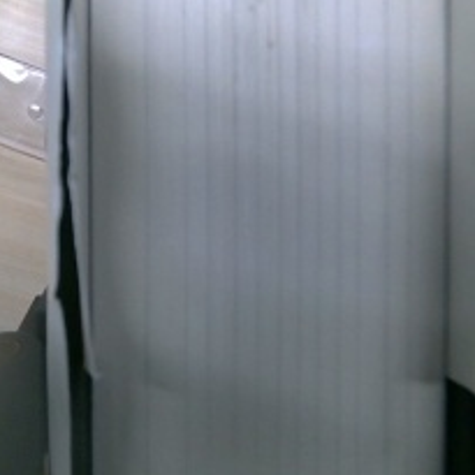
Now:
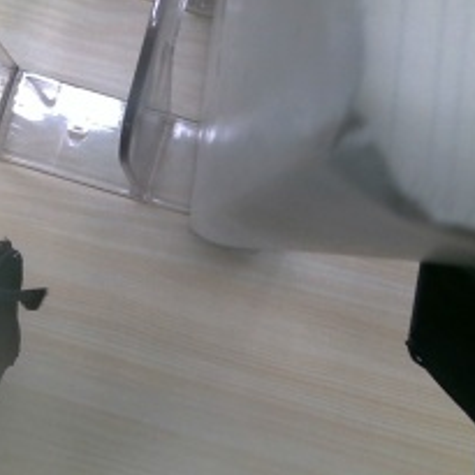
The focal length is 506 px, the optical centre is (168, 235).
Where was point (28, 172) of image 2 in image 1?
out of view
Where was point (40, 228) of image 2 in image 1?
[2, 195]
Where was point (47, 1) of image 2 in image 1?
out of view
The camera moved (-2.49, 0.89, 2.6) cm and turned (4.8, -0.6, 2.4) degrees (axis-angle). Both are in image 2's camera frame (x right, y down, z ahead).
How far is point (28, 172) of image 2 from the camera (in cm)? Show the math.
Same point in image 1: out of view, so can't triangulate
Depth by eye ~ 25.7 cm
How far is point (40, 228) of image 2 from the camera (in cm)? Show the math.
Same point in image 1: (2, 195)
Lens distortion: small
Without the rotation = (2, 195) rotated by (-4.8, 0.6, -2.4) degrees = (8, 244)
Shift in x = 8 - 40 = -32 px
Pixels from centre = 8 - 168 = -160 px
Depth = (focal length * move right - pixels from centre * move ahead) / shift = (506 * (-2.49) - (-160) * 2.6) / (-32) = (-1259.94 - (-416)) / (-32) = -843.94 / (-32) = 26.4 cm
